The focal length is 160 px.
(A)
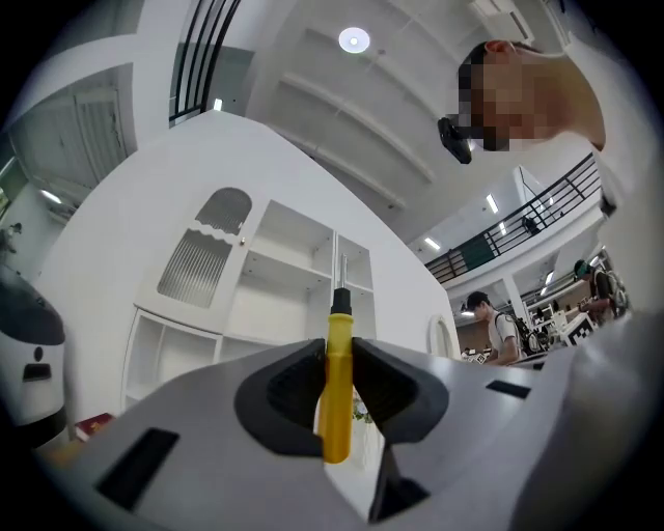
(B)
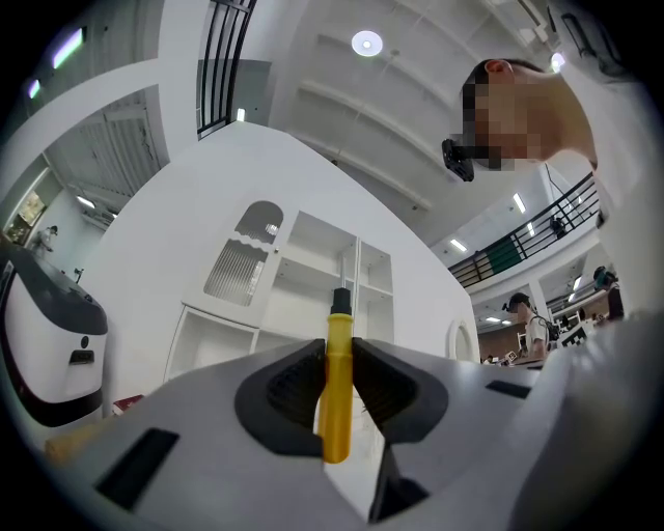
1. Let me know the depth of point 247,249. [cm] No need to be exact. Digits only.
60
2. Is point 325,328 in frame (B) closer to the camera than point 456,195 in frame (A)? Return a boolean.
true
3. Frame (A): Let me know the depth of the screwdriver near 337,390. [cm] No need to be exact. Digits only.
9
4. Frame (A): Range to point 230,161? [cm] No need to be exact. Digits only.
102
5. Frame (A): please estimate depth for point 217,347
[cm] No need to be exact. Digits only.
36
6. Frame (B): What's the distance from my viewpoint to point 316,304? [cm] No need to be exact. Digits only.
90
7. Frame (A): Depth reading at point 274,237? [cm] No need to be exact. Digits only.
91
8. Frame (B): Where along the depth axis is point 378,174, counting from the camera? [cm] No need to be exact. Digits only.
444
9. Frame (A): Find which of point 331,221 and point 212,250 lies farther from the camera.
point 331,221
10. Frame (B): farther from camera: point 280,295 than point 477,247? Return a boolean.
false
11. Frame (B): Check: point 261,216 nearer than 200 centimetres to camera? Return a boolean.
true
